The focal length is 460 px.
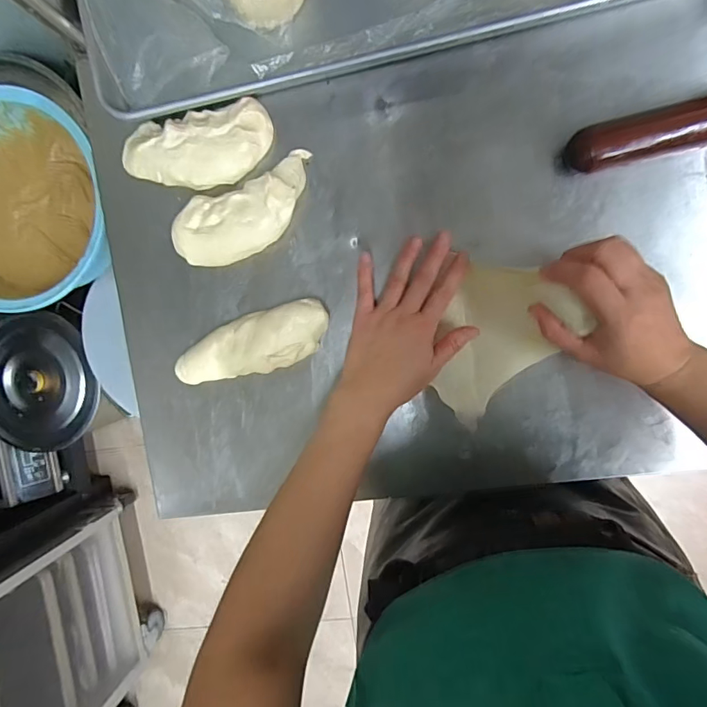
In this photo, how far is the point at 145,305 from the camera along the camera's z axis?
492 millimetres

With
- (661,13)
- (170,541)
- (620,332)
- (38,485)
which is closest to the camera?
(620,332)

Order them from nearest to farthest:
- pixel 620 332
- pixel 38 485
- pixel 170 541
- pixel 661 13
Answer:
pixel 620 332 < pixel 661 13 < pixel 38 485 < pixel 170 541

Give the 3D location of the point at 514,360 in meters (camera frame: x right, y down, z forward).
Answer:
(0.155, 0.006, 0.439)

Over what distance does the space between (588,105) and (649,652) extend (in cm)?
42.8

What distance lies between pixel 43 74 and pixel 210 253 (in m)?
0.813

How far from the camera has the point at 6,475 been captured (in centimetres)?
119.2

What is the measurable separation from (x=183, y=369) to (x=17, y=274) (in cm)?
60.4

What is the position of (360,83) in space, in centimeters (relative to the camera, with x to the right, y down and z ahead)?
(0.7, -26.0, 44.0)

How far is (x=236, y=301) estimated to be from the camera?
479 mm

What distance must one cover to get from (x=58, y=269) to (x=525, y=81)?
86.2 centimetres

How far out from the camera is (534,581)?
0.282 meters

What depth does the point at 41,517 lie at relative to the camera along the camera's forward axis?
1240 millimetres

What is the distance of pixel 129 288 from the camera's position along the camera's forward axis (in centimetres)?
49.2

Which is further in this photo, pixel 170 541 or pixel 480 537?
pixel 170 541

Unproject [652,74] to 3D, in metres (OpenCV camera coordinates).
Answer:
(0.273, -0.255, 0.419)

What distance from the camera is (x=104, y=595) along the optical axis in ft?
4.203

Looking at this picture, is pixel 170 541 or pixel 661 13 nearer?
pixel 661 13

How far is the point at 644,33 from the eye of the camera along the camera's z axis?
1.341ft

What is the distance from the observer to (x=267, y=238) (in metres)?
0.453

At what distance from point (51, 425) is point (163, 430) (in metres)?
0.730

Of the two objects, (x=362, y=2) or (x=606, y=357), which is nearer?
(x=606, y=357)

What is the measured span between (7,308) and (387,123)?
731mm
